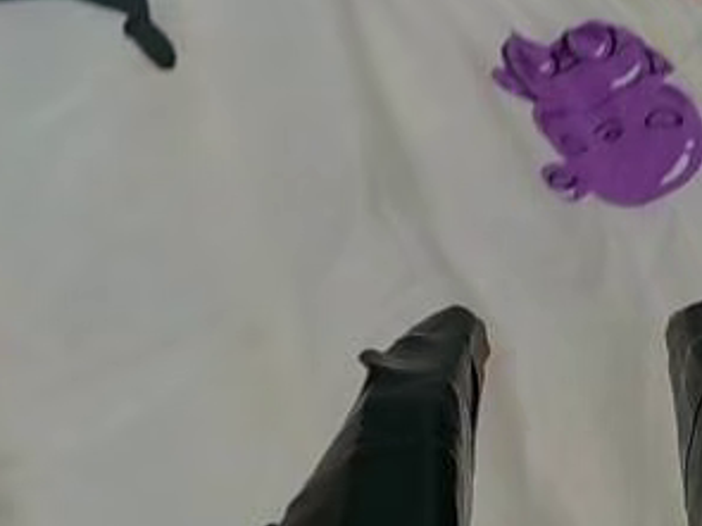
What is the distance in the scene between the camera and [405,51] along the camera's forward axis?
1.182ft

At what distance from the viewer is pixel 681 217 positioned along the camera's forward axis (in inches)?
13.37

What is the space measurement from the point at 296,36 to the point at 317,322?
13.3cm

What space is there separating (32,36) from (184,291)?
0.106 meters

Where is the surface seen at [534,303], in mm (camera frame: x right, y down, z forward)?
(53, 12, 276)

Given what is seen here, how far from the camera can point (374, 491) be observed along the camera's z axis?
73 millimetres

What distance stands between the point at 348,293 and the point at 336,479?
7.05 inches

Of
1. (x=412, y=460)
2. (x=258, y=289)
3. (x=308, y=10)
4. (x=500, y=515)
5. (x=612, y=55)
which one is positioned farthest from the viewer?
(x=612, y=55)

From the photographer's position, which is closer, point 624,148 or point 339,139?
point 339,139

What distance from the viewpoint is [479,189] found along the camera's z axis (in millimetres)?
314

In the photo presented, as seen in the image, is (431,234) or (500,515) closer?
(500,515)

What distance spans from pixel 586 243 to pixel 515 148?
49mm

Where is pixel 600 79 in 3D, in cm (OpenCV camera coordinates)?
(10.6, -7.8, 39.7)

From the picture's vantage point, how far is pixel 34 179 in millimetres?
251

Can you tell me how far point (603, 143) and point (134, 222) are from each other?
0.190 metres

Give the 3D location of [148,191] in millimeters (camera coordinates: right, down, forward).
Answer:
(-52, -19, 260)

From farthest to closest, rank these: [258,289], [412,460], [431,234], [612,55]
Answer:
[612,55], [431,234], [258,289], [412,460]

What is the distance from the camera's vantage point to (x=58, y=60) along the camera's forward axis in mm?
288

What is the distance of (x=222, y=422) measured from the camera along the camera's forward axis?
8.27 inches

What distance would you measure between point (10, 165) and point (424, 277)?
0.110 m

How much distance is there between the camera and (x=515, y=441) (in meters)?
0.225

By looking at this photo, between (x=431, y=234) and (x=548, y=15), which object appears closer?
(x=431, y=234)

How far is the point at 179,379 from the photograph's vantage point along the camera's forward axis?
21.6cm
